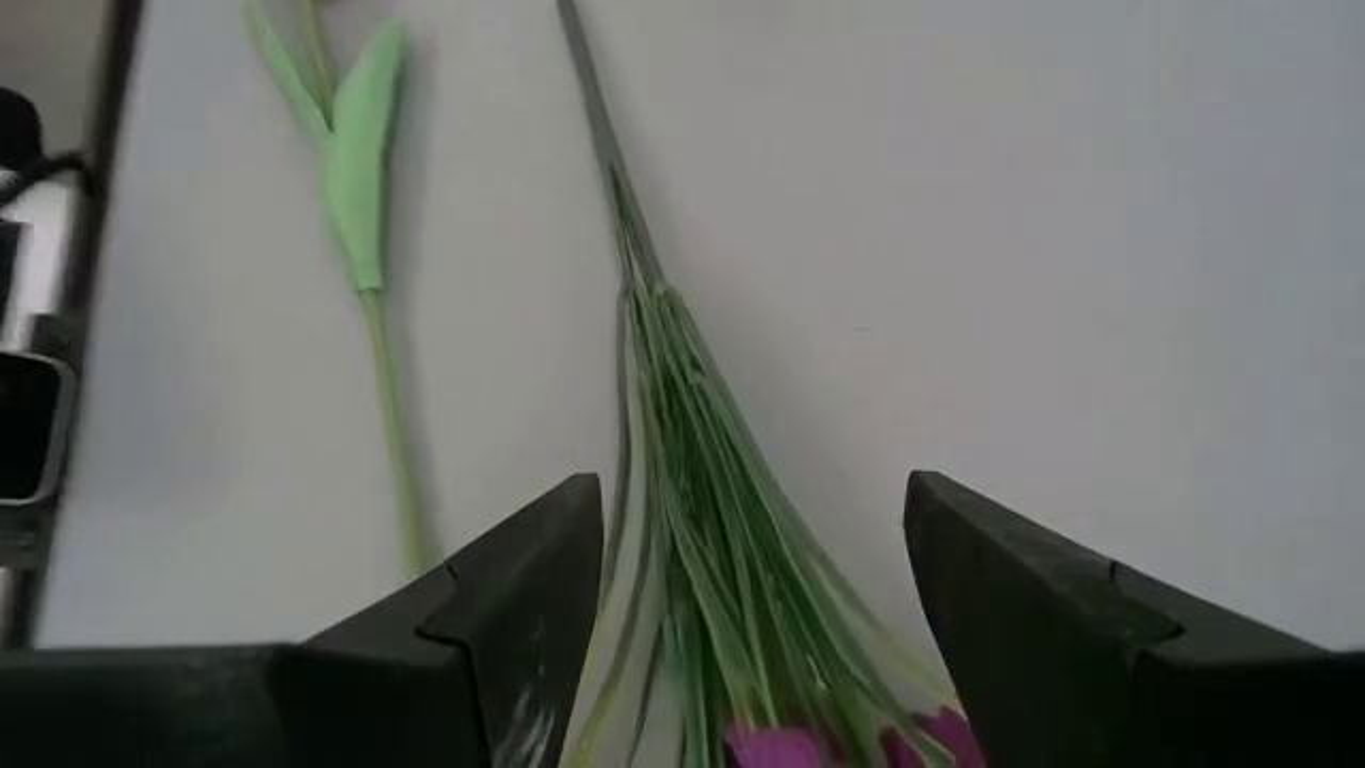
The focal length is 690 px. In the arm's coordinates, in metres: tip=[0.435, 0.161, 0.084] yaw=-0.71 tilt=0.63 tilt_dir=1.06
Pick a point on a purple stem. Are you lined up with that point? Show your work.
Purple stem: at (694, 532)
Where the gripper would land if lowered vertically: (771, 530)
Error right in the image ≈ -0.021 m
Error up in the image ≈ -0.001 m
Image right, in the arm's axes = (cos(yaw), sin(yaw)) = (cos(-0.71), sin(-0.71)) = (0.758, -0.652)
Image up, in the arm's axes = (-sin(yaw), cos(yaw)) = (0.652, 0.758)
Move = error right · image right + error up · image up = -0.021 · (0.758, -0.652) + (-0.001) · (0.652, 0.758) = (-0.017, 0.013) m
Target = tip + move = (0.435, 0.161) + (-0.017, 0.013) = (0.418, 0.174) m
Distance to move = √((-0.017)² + 0.013²) = 0.021 m
Lined up (within 0.02 m)? 0.021 ≥ 0.02, so no
